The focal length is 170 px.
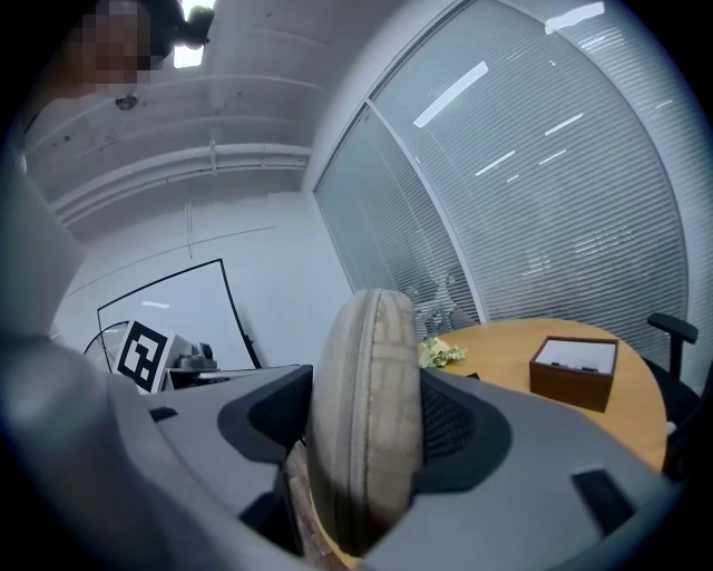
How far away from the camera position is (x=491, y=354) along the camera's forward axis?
1.650ft

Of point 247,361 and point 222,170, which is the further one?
point 222,170

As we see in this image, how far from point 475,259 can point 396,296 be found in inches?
33.50

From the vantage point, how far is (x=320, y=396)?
7.3 cm

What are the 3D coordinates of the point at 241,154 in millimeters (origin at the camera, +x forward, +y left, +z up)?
(1190, 1162, 1273)

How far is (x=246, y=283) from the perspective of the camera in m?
1.395

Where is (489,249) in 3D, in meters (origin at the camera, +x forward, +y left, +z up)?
(0.668, -0.608, 0.167)

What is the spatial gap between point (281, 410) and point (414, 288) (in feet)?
3.681

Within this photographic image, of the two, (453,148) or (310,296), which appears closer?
(453,148)

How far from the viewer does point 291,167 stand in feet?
5.281

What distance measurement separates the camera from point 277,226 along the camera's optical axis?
5.516ft

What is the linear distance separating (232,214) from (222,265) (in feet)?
2.831

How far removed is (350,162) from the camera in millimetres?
1194

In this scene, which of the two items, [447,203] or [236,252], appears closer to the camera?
[447,203]

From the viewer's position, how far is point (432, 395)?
0.067 meters

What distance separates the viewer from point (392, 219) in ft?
3.542

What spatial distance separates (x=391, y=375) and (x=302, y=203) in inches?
87.81

